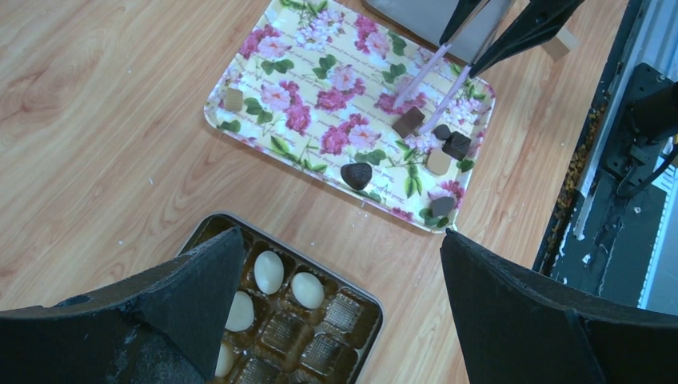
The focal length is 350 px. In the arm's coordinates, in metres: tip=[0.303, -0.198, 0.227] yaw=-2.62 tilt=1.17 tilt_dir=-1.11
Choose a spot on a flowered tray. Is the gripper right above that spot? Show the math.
Flowered tray: pixel (321, 67)
Going straight down, the gripper lands at: (313, 264)
Offset right in the image ~ 0.004 m
Offset up in the image ~ 0.230 m
Image right, in the arm's axes = (cos(yaw), sin(yaw)) = (cos(-2.62), sin(-2.62)) = (-0.867, -0.498)
Image up, in the arm's axes = (-sin(yaw), cos(yaw)) = (0.498, -0.867)
Move = offset right * image right + offset up * image up = 0.004 * (-0.867, -0.498) + 0.230 * (0.498, -0.867) = (0.111, -0.201) m
Goal = tip + move = (0.303, -0.198) + (0.111, -0.201) = (0.414, -0.399) m
Distance to move = sqrt(0.111**2 + (-0.201)**2) = 0.230 m
Lined up (within 0.02 m)? 0.230 >= 0.02, so no
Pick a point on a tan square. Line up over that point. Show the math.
Tan square: pixel (439, 162)
Going straight down, the gripper lands at: (313, 264)
Offset right in the image ~ 0.146 m
Offset up in the image ~ 0.124 m
Image right, in the arm's axes = (cos(yaw), sin(yaw)) = (cos(-2.62), sin(-2.62)) = (-0.867, -0.498)
Image up, in the arm's axes = (-sin(yaw), cos(yaw)) = (0.498, -0.867)
Move = offset right * image right + offset up * image up = 0.146 * (-0.867, -0.498) + 0.124 * (0.498, -0.867) = (-0.065, -0.180) m
Goal = tip + move = (0.303, -0.198) + (-0.065, -0.180) = (0.238, -0.378) m
Distance to move = sqrt((-0.065)**2 + (-0.180)**2) = 0.191 m
Lined up already (within 0.02 m)? 0.191 >= 0.02, so no
